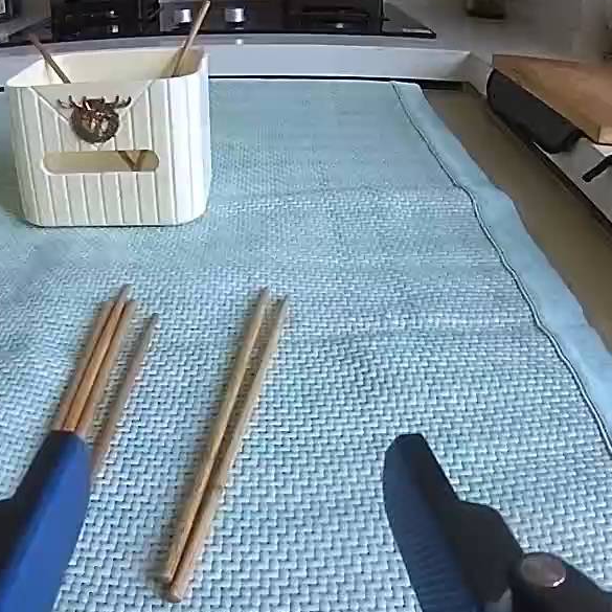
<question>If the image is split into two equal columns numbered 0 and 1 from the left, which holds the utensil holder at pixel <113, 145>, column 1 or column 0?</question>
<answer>column 0</answer>
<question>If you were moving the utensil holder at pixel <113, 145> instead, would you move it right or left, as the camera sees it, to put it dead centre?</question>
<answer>right</answer>
